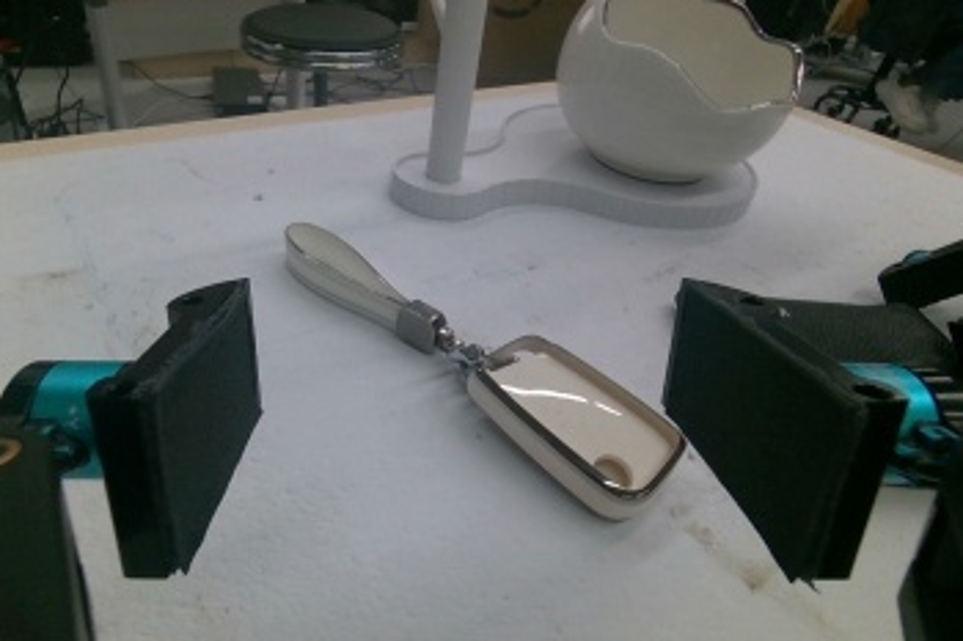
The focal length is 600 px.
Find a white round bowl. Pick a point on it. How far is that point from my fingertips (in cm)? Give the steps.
Where the fingertips would meet: at (461, 350), depth ≈ 11.4 cm
White round bowl: at (675, 78), depth ≈ 30.1 cm
Ahead = object depth - fingertip depth = 30.1 - 11.4 = 18.7 cm
Right of the fingertips ≈ 12.5 cm
Down from the fingertips ≈ -12.5 cm
Straight-line distance = √(ahead² + right² + down²) = √(18.7² + 12.5² + (-12.5)²) = 25.7 cm
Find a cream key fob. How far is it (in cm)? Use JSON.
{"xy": [601, 441], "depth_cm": 18.8}
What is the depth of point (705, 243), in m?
0.33
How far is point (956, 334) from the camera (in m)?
0.24
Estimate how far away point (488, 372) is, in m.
0.20
